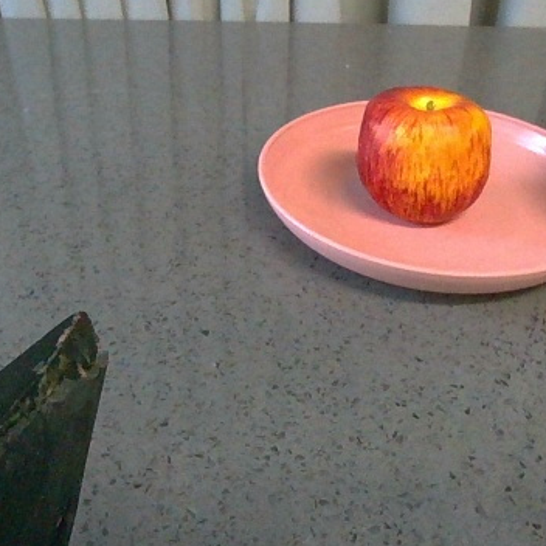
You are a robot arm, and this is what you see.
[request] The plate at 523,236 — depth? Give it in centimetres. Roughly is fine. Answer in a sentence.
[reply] It's 33 centimetres away.
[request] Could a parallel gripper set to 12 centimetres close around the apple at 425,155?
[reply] yes
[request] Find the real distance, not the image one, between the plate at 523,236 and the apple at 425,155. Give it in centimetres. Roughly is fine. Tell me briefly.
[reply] Just about 8 centimetres.
